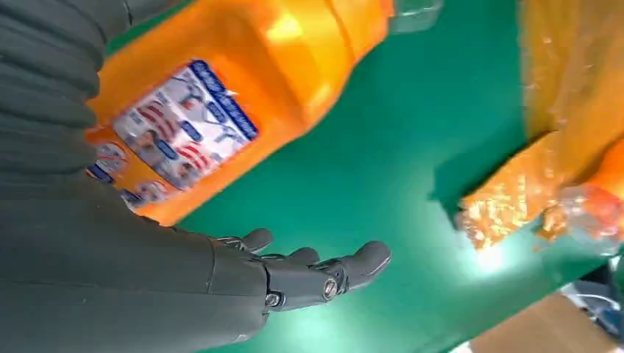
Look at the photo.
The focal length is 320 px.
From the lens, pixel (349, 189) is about 0.28 meters away.
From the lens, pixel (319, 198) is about 0.28 meters away.
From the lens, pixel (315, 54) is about 0.13 meters away.
